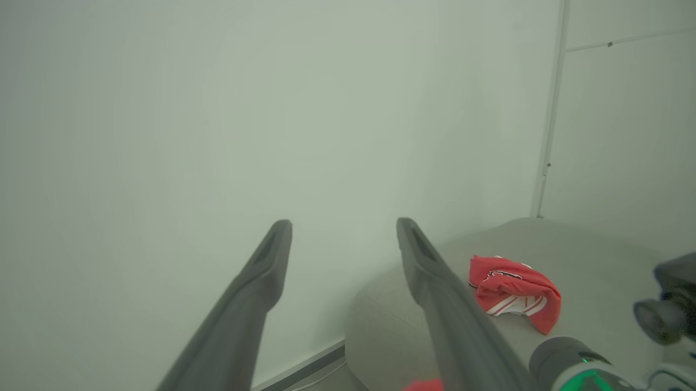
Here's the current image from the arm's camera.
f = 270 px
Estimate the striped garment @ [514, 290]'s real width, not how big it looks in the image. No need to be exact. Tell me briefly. Just about 103 mm.
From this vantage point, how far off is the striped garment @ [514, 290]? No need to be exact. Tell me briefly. Depth: 489 mm.
